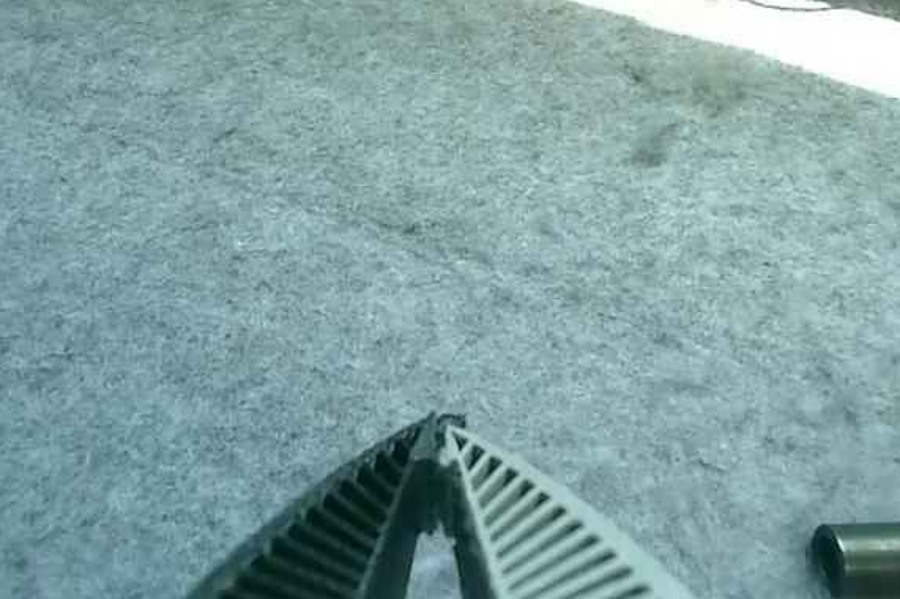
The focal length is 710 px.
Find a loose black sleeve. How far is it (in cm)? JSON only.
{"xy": [896, 558], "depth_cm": 17.5}
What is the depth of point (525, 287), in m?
0.24
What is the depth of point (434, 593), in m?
0.18
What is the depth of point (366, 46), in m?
0.30
